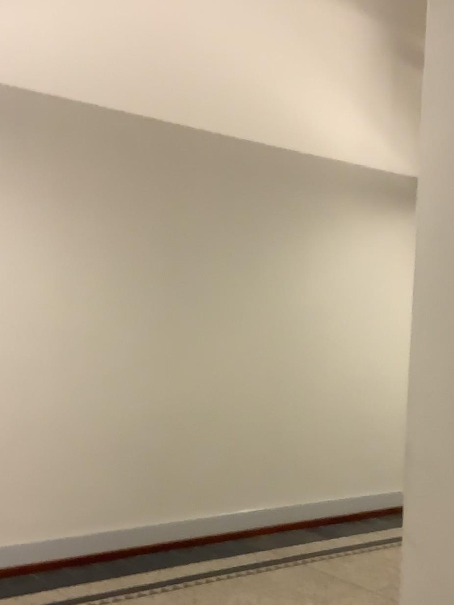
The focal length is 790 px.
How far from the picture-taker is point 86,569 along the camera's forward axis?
4879 mm

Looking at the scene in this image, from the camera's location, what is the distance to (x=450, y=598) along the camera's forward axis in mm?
1757

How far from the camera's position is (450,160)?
184 centimetres

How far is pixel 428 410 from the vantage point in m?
1.86

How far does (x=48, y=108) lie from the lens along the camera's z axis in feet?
16.7

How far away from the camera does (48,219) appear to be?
16.6ft

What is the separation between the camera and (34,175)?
5027mm

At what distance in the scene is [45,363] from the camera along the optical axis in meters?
5.02

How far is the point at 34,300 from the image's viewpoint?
4981 mm
